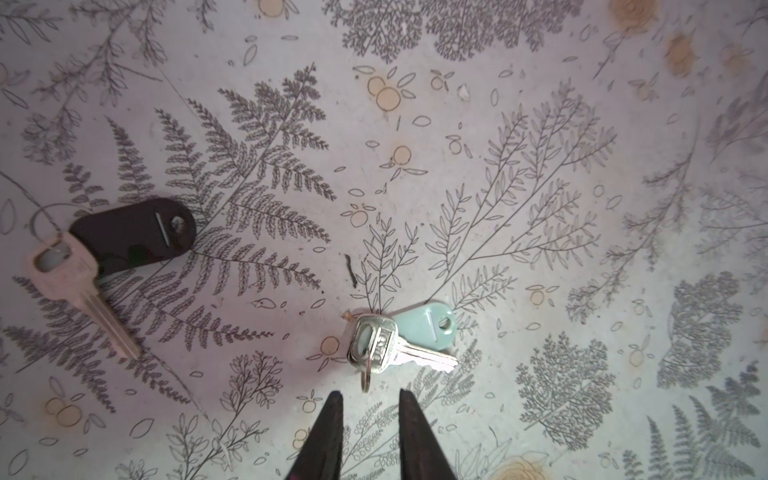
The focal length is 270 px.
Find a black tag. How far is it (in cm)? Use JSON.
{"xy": [133, 235], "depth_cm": 10.3}
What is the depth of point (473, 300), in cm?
13.4
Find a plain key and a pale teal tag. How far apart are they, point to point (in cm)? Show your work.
Plain key: pixel (72, 282), depth: about 10.4 cm
Pale teal tag: pixel (424, 328), depth: about 13.0 cm
Gap in the image plane: about 14.4 cm
Depth gap = 13.0 - 10.4 = 2.6 cm
Straight-line distance = sqrt(gap in the image plane^2 + depth gap^2) = sqrt(14.4^2 + 2.6^2) = 14.6 cm
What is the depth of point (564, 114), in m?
0.14
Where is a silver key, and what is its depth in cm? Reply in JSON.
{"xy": [386, 345], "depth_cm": 12.7}
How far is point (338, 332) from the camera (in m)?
0.12
